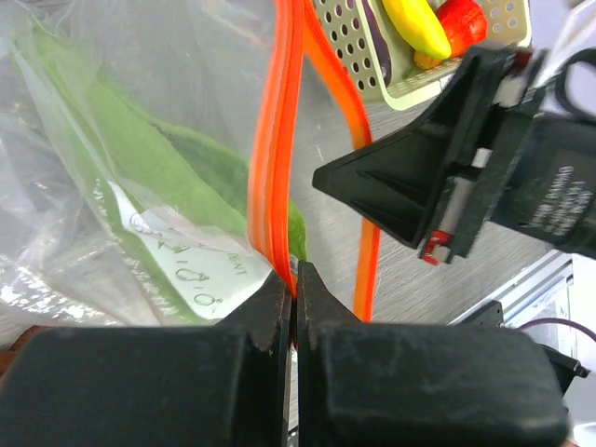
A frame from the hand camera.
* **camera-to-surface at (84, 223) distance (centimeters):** 26.2
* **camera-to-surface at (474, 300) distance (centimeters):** 51.3
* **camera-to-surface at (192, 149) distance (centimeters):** 29.7
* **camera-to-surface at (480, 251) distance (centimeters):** 50.5
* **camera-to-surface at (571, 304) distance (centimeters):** 65.3
